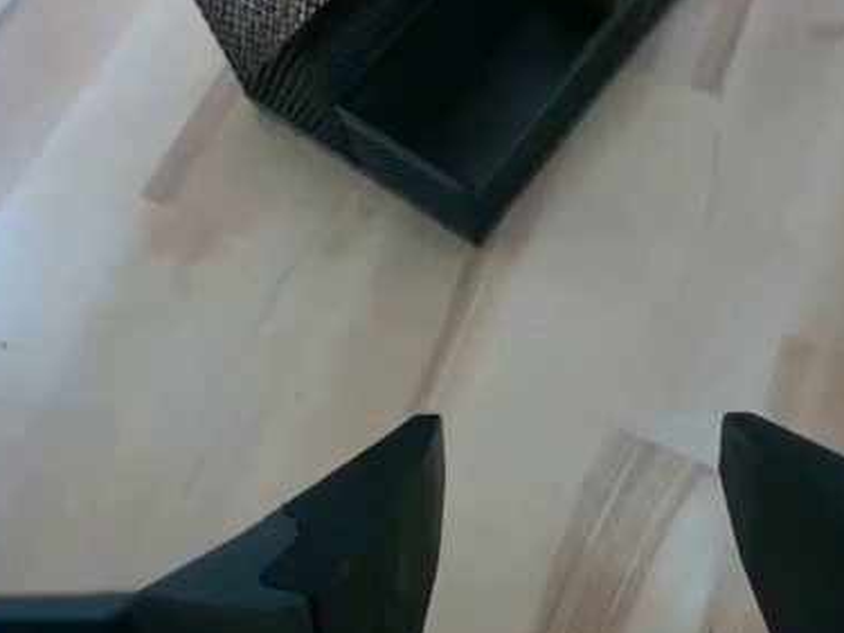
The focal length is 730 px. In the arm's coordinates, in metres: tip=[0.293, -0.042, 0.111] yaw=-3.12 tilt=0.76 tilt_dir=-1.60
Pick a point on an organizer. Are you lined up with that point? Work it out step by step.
Organizer: pixel (464, 41)
Where the gripper would land if lowered straight down: (536, 537)
Error right in the image: about -0.024 m
Error up in the image: about 0.173 m
Image right, in the arm's axes = (cos(yaw), sin(yaw)) = (cos(-3.12), sin(-3.12)) = (-1.000, -0.022)
Image up, in the arm's axes = (-sin(yaw), cos(yaw)) = (0.022, -1.000)
Move = error right * image right + error up * image up = -0.024 * (-1.000, -0.022) + 0.173 * (0.022, -1.000) = (0.028, -0.172) m
Target = tip + move = (0.293, -0.042) + (0.028, -0.172) = (0.321, -0.214) m
Length of the move = sqrt(0.028^2 + (-0.172)^2) = 0.174 m
Lined up (within 0.02 m)? 0.174 >= 0.02, so no
